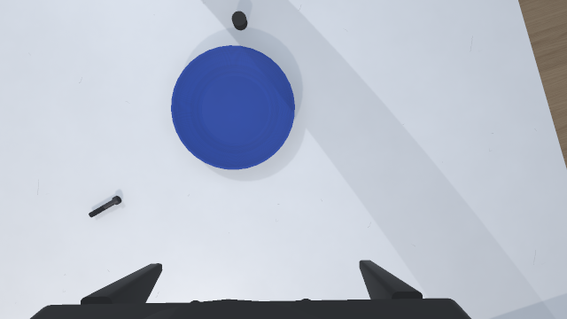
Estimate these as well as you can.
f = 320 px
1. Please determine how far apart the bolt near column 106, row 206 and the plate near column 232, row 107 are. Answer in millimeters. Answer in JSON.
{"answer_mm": 231}
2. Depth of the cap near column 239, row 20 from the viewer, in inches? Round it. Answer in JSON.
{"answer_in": 17}
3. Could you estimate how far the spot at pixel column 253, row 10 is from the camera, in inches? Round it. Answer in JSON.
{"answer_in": 18}
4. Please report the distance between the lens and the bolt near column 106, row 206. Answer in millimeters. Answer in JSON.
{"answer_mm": 456}
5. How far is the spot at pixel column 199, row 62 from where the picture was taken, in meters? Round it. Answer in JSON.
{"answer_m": 0.44}
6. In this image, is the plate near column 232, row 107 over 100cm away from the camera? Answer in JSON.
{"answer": false}
